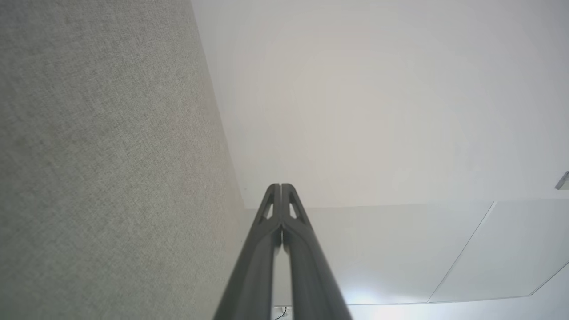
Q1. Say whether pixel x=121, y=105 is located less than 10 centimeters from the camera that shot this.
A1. No.

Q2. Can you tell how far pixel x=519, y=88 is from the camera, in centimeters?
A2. Estimated at 44.8 centimeters.

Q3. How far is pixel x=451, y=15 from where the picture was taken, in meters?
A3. Its depth is about 0.386 meters.

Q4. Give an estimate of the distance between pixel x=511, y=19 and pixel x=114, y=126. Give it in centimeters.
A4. Estimated: 63.0 centimeters.

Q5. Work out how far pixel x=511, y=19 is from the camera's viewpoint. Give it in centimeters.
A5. About 37.5 centimeters.

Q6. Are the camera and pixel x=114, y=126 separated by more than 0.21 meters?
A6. No.

